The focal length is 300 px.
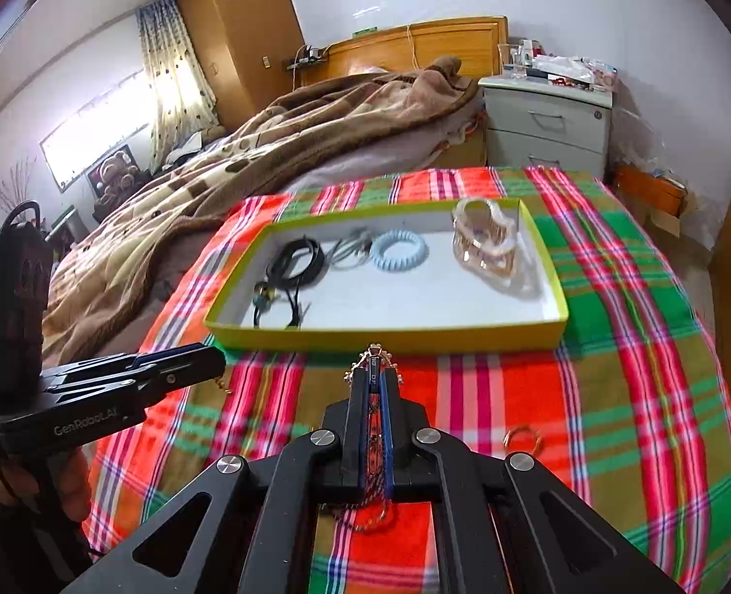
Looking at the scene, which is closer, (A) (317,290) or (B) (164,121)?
(A) (317,290)

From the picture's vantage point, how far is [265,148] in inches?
32.86

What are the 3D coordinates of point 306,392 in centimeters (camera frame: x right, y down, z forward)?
(-4.1, 6.6, 19.8)

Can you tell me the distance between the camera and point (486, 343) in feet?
0.589

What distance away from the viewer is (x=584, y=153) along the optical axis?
59.3 cm

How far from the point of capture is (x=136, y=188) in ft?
4.880

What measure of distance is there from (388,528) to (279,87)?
2.211 m

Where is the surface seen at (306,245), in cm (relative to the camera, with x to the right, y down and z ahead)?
(-6.3, -5.5, 31.3)

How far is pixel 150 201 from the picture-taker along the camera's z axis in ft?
2.962

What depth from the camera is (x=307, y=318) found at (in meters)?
0.248

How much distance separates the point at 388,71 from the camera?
1221mm

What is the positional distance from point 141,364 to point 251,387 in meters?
0.091

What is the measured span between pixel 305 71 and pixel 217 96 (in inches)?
30.96

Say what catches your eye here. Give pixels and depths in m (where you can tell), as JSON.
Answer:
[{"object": "gold ring", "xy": [521, 438]}, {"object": "brown blanket", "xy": [227, 170], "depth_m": 0.778}, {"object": "blue coil band", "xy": [399, 255]}, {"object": "white nightstand", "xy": [548, 122], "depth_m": 0.611}, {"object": "yellow-green tray", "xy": [388, 337], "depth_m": 0.188}]

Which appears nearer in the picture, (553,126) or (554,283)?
(554,283)

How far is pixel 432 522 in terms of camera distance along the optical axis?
0.401 feet

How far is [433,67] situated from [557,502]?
1.057m

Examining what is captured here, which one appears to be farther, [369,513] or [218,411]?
[218,411]
